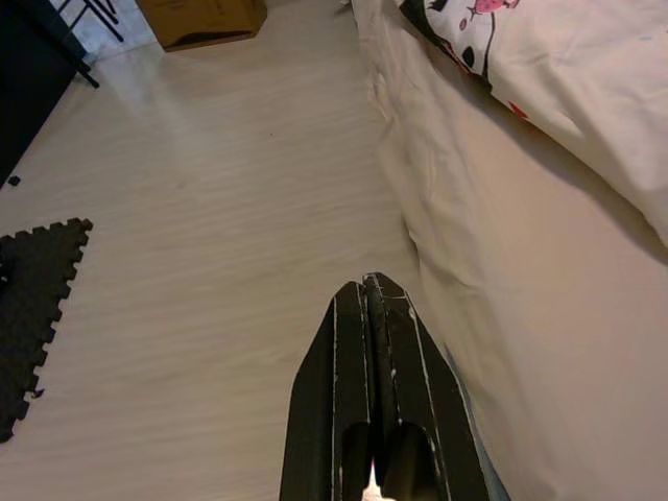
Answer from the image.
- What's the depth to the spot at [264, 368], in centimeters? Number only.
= 76.8
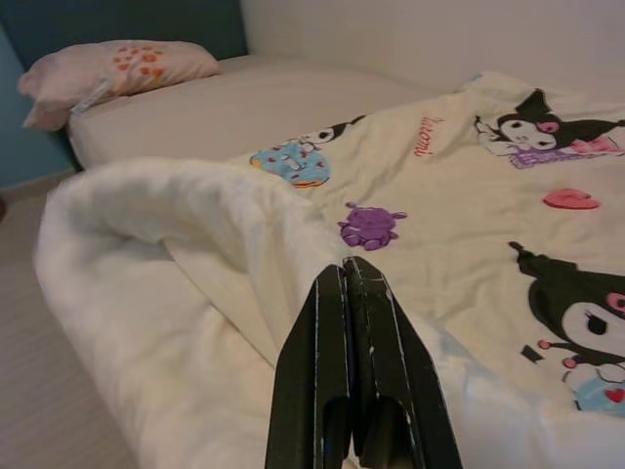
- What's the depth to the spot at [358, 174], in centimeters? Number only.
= 66.6
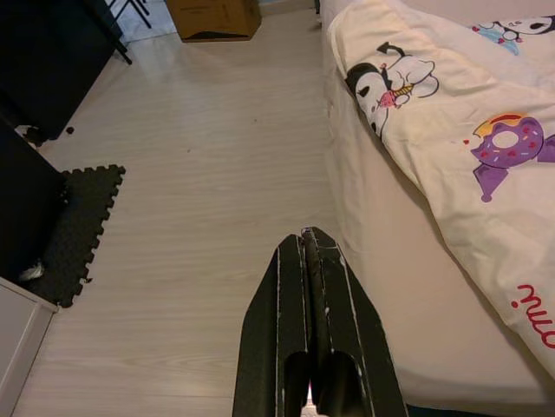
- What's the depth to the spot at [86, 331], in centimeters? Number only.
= 96.3
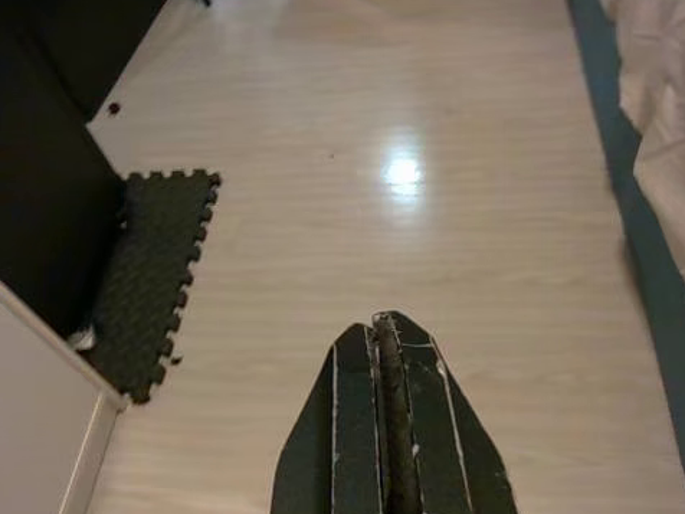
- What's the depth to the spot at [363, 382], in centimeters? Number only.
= 8.3
